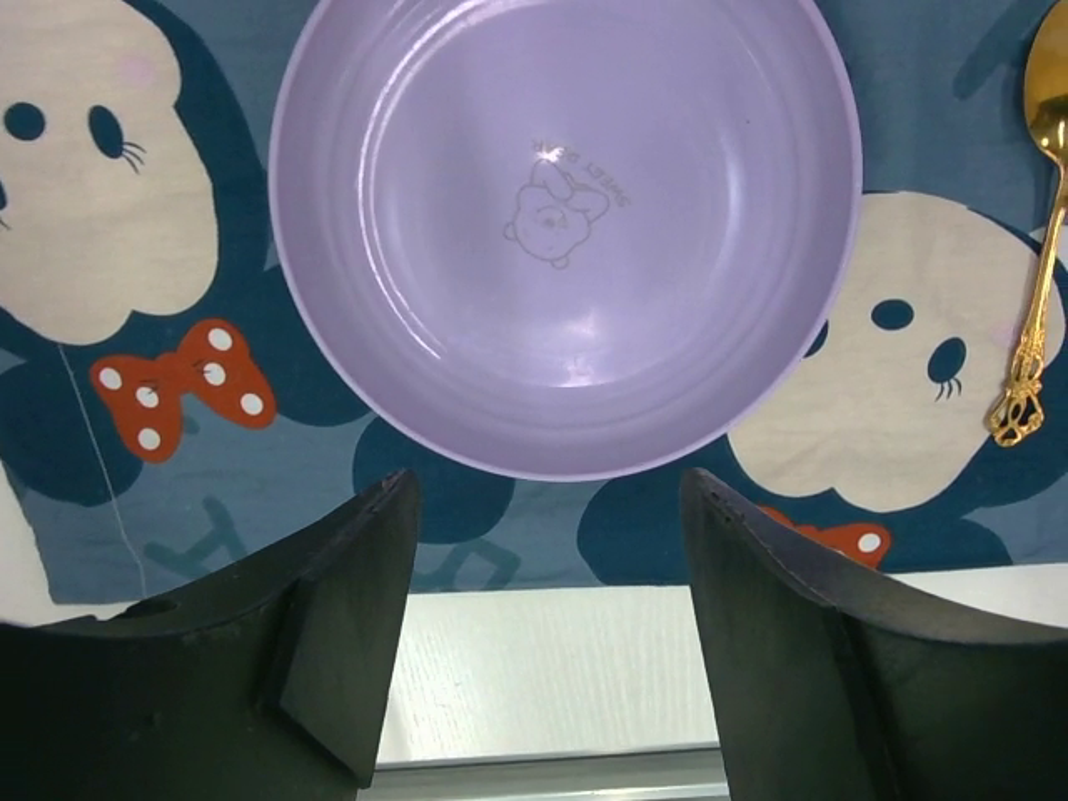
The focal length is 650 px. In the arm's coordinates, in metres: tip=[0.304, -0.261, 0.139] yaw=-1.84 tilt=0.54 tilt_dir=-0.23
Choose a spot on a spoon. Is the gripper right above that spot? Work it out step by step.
Spoon: pixel (1035, 317)
Going straight down, the gripper lands at: (556, 353)
Offset right in the picture ≈ 0.184 m
Offset up in the picture ≈ 0.015 m
Picture right, in the arm's axes = (cos(yaw), sin(yaw)) = (cos(-1.84), sin(-1.84)) = (-0.266, -0.964)
Picture up, in the arm's axes = (-sin(yaw), cos(yaw)) = (0.964, -0.266)
Move = offset right × picture right + offset up × picture up = 0.184 × (-0.266, -0.964) + 0.015 × (0.964, -0.266) = (-0.034, -0.181) m
Target = tip + move = (0.304, -0.261) + (-0.034, -0.181) = (0.270, -0.442) m
Distance to move = √((-0.034)² + (-0.181)²) = 0.184 m
Lined up (within 0.02 m)? 0.184 ≥ 0.02, so no
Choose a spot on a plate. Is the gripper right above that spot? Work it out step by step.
Plate: pixel (564, 234)
Going straight down, the gripper lands at: (556, 353)
Offset right in the picture ≈ 0.004 m
Offset up in the picture ≈ 0.047 m
Picture right, in the arm's axes = (cos(yaw), sin(yaw)) = (cos(-1.84), sin(-1.84)) = (-0.266, -0.964)
Picture up, in the arm's axes = (-sin(yaw), cos(yaw)) = (0.964, -0.266)
Move = offset right × picture right + offset up × picture up = 0.004 × (-0.266, -0.964) + 0.047 × (0.964, -0.266) = (0.044, -0.016) m
Target = tip + move = (0.304, -0.261) + (0.044, -0.016) = (0.348, -0.277) m
Distance to move = √(0.044² + (-0.016)²) = 0.047 m
Lined up (within 0.02 m)? 0.047 ≥ 0.02, so no
